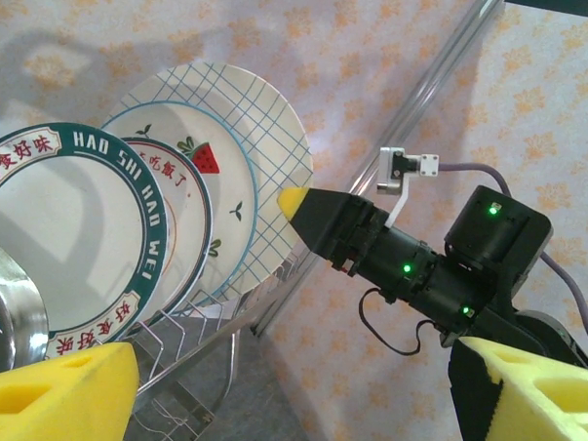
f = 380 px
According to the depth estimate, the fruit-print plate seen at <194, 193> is 33 centimeters from the camera.
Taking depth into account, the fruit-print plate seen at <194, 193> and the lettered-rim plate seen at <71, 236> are 10 centimeters apart.
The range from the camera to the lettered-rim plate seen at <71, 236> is 28 centimeters.
